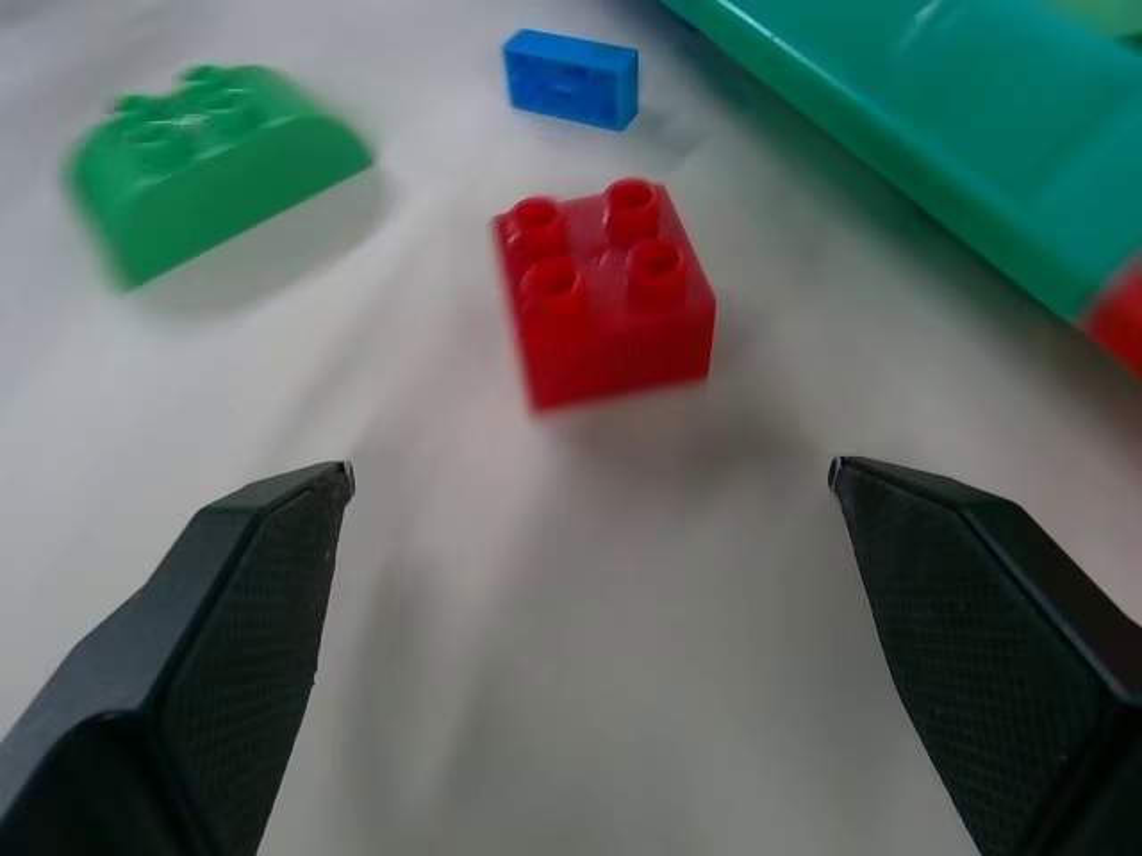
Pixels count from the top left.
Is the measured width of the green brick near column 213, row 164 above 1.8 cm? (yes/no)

Yes.

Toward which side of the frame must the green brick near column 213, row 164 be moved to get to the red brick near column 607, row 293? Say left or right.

Right.

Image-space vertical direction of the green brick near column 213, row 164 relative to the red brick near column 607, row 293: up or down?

Up.

